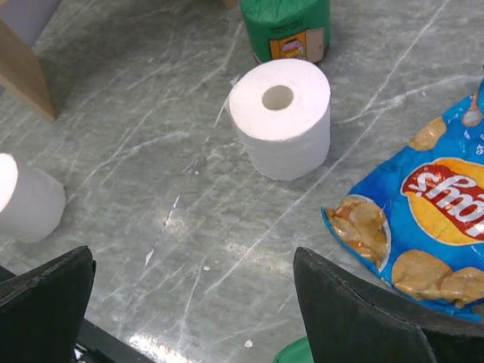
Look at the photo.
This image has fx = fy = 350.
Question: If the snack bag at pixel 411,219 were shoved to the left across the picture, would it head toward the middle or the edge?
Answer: the middle

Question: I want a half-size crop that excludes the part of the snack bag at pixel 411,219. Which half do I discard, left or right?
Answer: right

